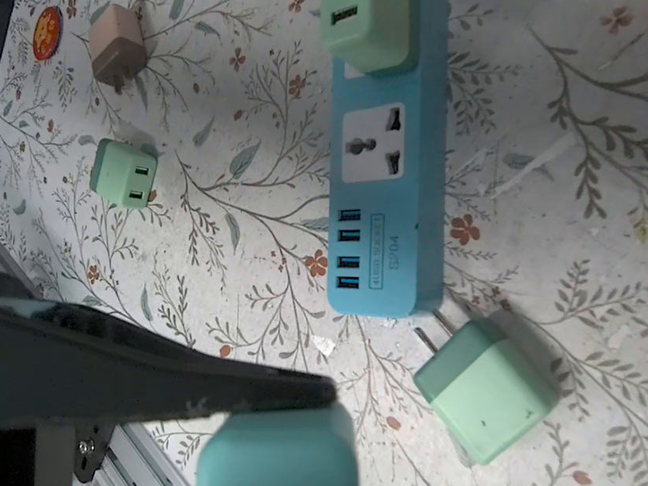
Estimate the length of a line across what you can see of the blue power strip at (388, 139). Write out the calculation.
Actual span ≈ 5.6 cm
Opposite edges: (332, 138), (445, 140)
Span in the image = sqrt((445 - 332)^2 + (140 - 138)^2) = 113 px
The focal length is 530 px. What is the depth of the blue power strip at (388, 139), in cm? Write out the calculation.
Distance from the camera = focal length * actual span / span in the image = 530 * 5.6 / 113 = 26.3 cm
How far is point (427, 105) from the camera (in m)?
0.247
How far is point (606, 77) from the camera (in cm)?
22.2
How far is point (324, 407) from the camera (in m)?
0.099
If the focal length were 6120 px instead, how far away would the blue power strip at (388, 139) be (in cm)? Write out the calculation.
Distance from the camera = focal length * actual span / span in the image = 6120 * 5.6 / 113 = 303.3 cm
